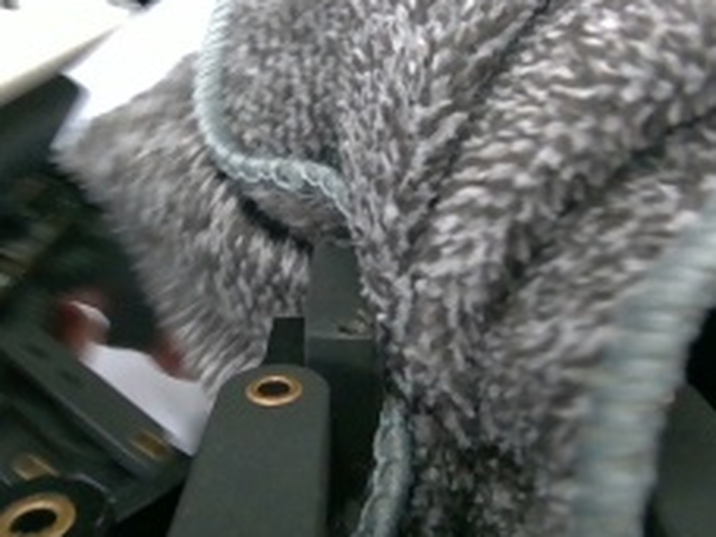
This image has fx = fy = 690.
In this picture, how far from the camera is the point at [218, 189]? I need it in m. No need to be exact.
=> 0.10 metres
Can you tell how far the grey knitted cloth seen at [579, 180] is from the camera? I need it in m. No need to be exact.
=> 0.07 metres
